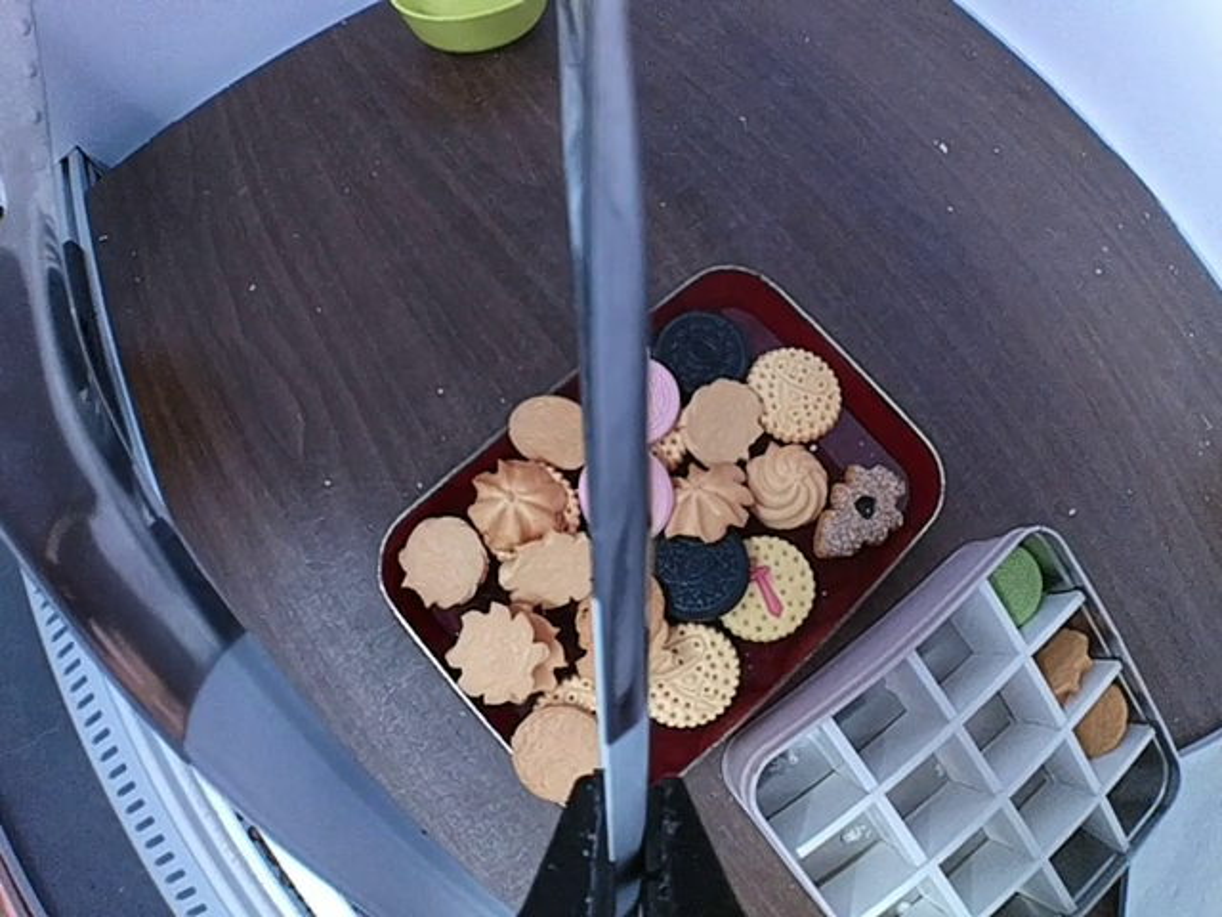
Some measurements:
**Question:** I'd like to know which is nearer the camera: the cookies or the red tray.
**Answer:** the cookies

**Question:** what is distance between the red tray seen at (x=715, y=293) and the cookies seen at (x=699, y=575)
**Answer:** 14.2 cm

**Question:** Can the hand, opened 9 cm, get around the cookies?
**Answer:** yes

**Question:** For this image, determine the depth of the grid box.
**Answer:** 25.1 cm

